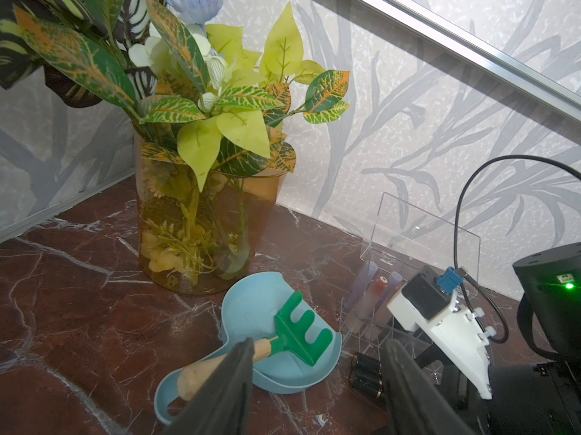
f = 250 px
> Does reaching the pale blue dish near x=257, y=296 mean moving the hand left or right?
I'm going with left.
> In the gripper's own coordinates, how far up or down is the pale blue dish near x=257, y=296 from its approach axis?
It's 154 millimeters down.
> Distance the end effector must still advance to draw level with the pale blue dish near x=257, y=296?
186 millimeters ahead.
